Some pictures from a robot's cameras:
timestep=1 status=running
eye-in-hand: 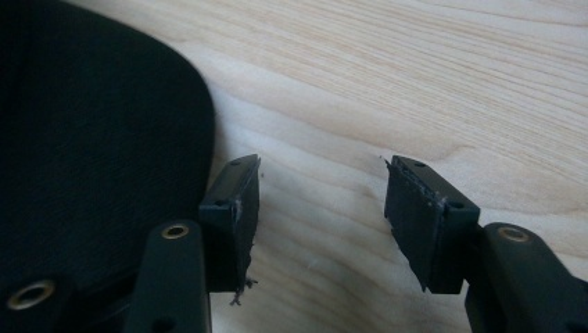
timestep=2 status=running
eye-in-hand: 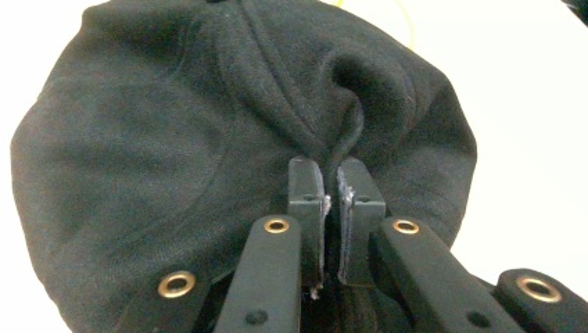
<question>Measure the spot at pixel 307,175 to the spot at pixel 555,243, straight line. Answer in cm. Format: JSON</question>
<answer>{"answer_cm": 24.7}</answer>
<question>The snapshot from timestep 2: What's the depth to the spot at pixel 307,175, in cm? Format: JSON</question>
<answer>{"answer_cm": 9.6}</answer>
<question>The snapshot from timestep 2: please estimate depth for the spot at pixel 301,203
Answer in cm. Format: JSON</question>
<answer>{"answer_cm": 8.1}</answer>
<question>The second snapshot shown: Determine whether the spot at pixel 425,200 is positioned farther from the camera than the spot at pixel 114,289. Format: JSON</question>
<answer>{"answer": true}</answer>
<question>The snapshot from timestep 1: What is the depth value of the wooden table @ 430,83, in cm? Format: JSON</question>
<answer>{"answer_cm": 13.8}</answer>
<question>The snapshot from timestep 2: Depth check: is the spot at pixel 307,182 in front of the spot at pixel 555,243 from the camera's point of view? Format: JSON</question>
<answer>{"answer": true}</answer>
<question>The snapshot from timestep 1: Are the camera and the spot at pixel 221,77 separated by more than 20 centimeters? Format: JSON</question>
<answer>{"answer": false}</answer>
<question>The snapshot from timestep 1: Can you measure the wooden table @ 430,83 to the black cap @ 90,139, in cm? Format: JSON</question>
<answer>{"answer_cm": 14.6}</answer>
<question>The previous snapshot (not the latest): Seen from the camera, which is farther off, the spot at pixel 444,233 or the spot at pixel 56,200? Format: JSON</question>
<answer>{"answer": "spot at pixel 56,200"}</answer>
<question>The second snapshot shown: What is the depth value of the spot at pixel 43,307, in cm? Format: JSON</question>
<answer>{"answer_cm": 15.3}</answer>
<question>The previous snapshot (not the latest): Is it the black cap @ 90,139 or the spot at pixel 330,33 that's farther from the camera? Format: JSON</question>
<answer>{"answer": "spot at pixel 330,33"}</answer>
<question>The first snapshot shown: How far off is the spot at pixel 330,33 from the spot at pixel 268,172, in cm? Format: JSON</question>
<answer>{"answer_cm": 7.9}</answer>
